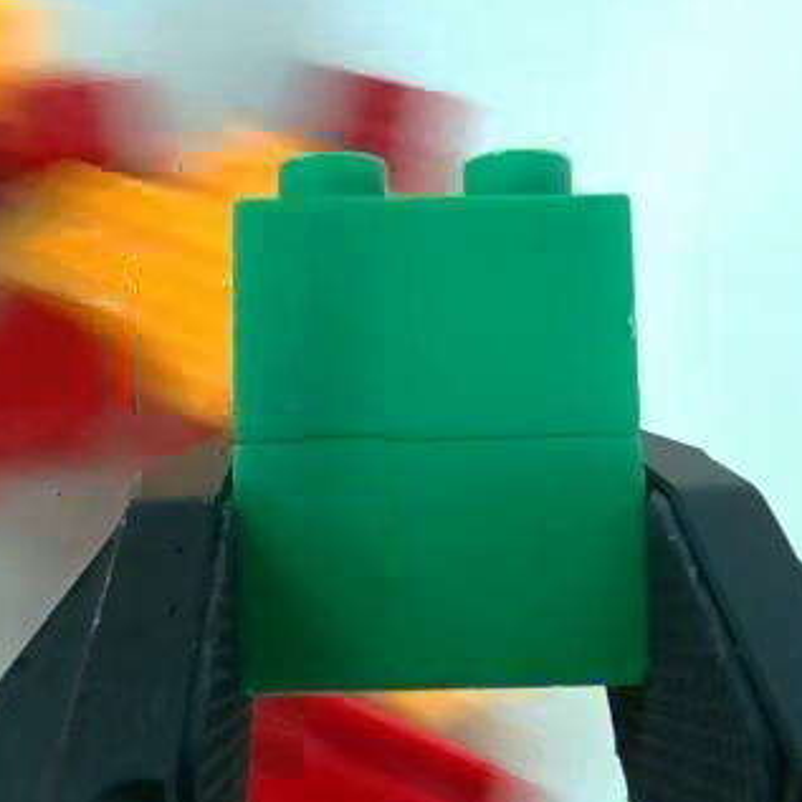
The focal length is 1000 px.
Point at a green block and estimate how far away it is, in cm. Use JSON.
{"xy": [403, 565], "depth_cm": 7.9}
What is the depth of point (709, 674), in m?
0.07
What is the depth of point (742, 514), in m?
0.08
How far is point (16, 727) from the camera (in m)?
0.06
